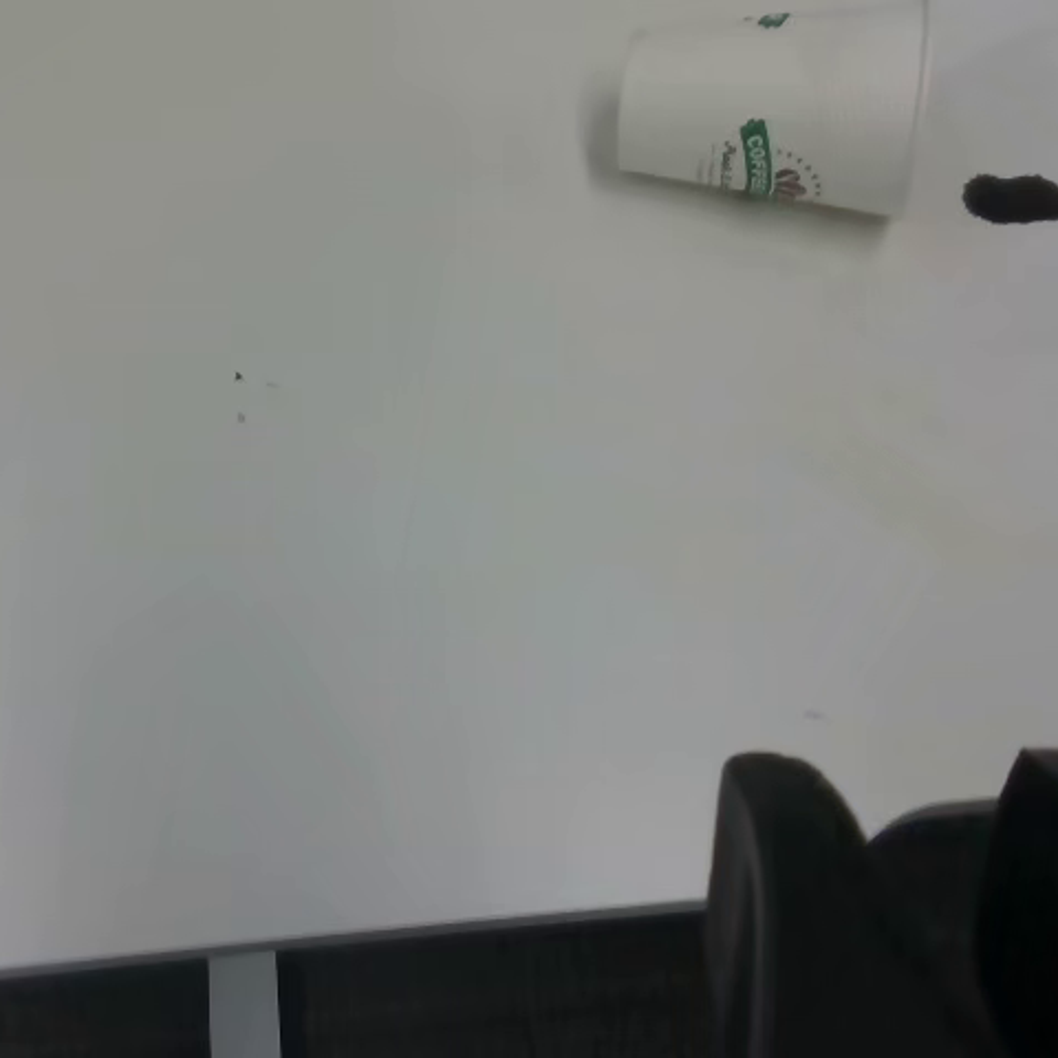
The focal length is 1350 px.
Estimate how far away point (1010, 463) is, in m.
0.532
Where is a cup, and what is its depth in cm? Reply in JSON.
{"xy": [770, 111], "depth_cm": 54.8}
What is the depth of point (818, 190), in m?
0.562
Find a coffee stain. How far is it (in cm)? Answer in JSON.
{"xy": [1019, 199], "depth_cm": 58.9}
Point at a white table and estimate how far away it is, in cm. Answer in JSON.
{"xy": [219, 660], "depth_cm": 50.9}
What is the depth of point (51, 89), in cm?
64.2
